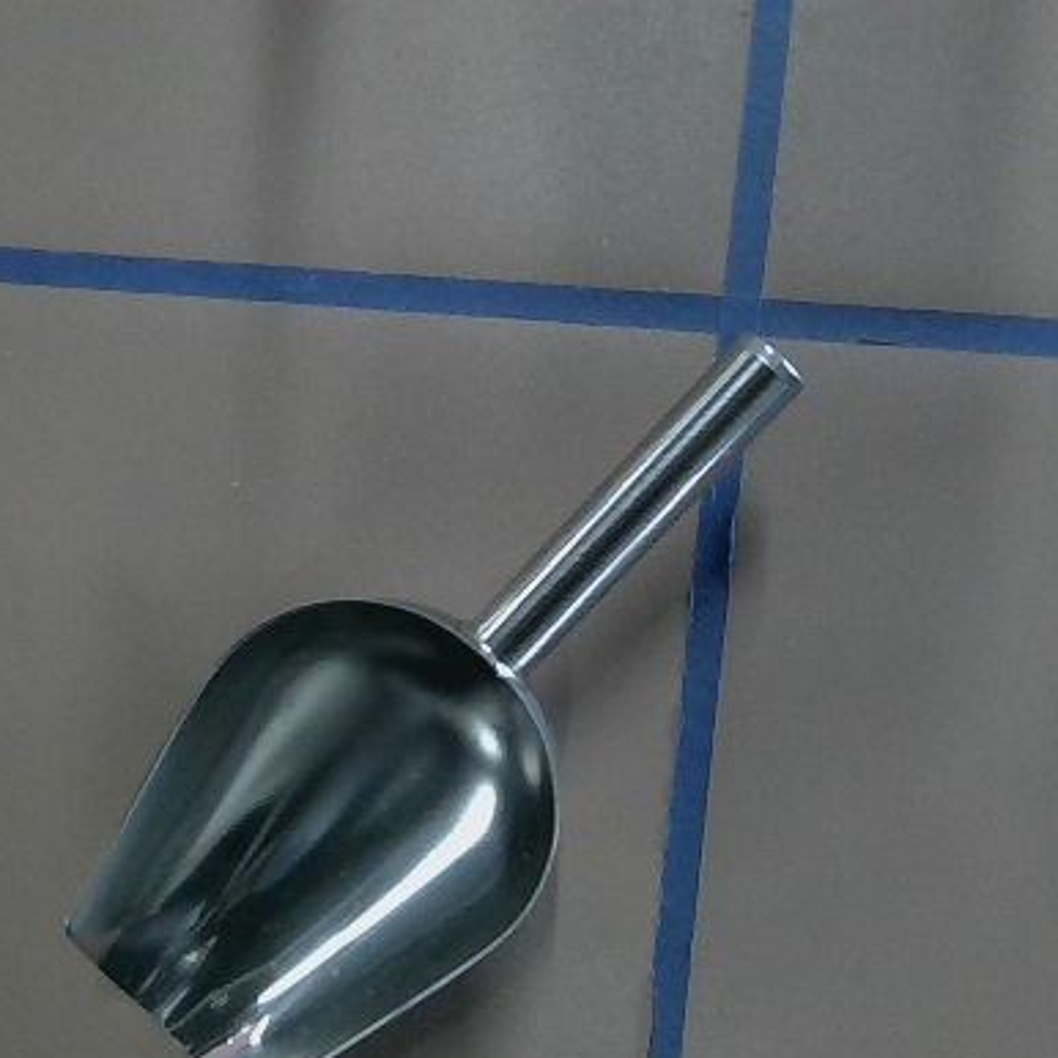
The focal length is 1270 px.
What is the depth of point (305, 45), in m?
0.348
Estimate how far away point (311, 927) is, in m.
0.327
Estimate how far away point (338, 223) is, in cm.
34.8
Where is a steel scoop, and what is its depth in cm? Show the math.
Location: (341, 834)
Opposite edges: (149, 1009), (795, 375)
Size in the image = sqrt((795 - 149)^2 + (1009 - 375)^2) = 905 px
Real size ≈ 23.3 cm
Depth = focal length * real size / size in the image = 1270 * 23.3 / 905 = 32.7 cm
